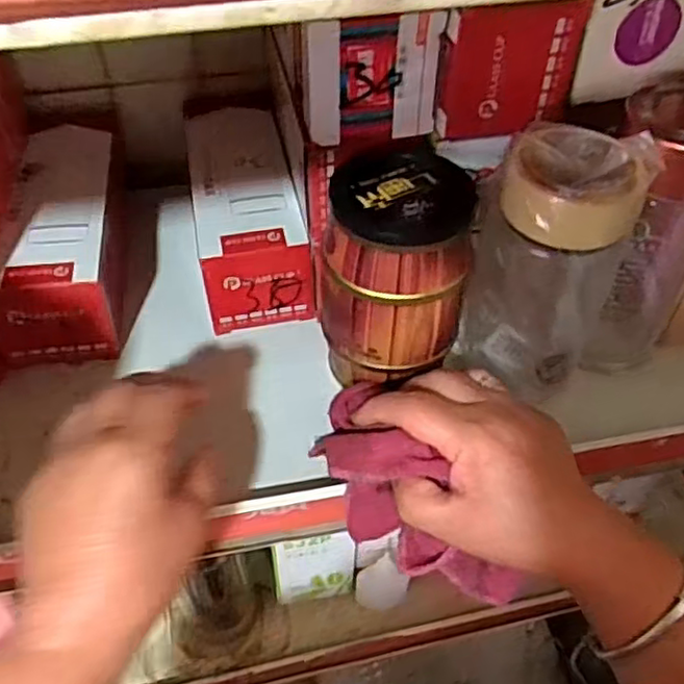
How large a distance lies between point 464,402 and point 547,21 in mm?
192

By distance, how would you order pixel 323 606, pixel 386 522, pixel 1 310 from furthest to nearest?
pixel 323 606 > pixel 1 310 > pixel 386 522

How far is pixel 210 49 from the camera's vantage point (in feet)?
1.79

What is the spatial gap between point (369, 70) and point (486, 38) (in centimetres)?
6.0

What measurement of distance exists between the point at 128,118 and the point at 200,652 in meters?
0.46

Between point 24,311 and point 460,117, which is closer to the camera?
point 460,117

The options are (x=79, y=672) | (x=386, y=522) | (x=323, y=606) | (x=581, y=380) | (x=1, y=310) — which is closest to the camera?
(x=79, y=672)

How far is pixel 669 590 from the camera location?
1.036 feet

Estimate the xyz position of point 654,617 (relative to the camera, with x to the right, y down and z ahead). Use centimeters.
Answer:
(14.0, 12.4, 31.7)

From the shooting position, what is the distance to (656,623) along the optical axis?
319 millimetres

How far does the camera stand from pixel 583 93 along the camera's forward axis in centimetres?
38.4

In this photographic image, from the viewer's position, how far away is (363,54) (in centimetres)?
34.5

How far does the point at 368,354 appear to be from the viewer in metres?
0.39

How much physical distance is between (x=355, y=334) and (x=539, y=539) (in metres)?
0.14

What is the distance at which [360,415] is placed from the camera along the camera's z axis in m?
0.37

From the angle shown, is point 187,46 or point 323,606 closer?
point 187,46

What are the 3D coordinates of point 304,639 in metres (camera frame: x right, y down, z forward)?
(-0.033, 0.266, 0.631)

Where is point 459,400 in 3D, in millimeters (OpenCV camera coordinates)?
(60, 30, 360)

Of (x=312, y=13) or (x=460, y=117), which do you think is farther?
(x=460, y=117)

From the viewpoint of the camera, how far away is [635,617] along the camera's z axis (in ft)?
1.05

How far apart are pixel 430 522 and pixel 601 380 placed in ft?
0.66

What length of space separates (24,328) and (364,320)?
0.21 m

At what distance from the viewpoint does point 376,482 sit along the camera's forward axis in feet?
1.16
